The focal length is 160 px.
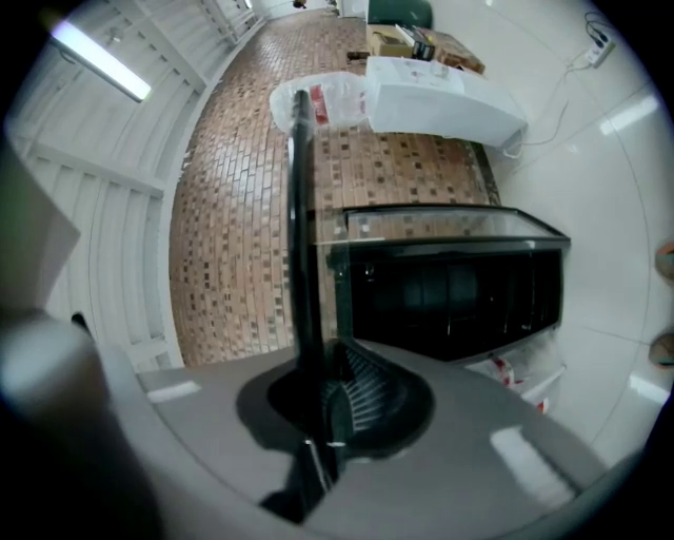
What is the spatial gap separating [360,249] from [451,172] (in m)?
0.851

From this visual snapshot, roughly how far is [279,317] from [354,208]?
681 millimetres

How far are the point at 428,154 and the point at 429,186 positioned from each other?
0.215 metres

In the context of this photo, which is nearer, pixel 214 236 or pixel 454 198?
pixel 454 198

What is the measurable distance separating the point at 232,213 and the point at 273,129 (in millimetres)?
638

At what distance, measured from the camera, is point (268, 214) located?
83.0 centimetres

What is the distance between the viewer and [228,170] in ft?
2.832

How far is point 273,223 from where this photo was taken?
2.714 ft

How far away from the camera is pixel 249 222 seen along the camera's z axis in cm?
84.2

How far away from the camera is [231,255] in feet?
2.798

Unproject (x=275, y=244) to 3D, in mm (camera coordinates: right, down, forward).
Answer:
(-343, -122, 825)

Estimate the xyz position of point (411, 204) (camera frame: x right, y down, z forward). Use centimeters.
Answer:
(31.2, -26.9, 62.4)

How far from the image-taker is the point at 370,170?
76.7 centimetres

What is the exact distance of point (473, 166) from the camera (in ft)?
2.316

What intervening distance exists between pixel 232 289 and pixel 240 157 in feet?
2.876

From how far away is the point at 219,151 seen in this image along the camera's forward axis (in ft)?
2.873

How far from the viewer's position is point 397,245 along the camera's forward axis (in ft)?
1.170

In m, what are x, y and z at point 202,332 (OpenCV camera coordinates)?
(-0.963, 0.469, 0.878)

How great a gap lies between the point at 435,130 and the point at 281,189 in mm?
860

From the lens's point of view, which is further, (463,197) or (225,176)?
(225,176)
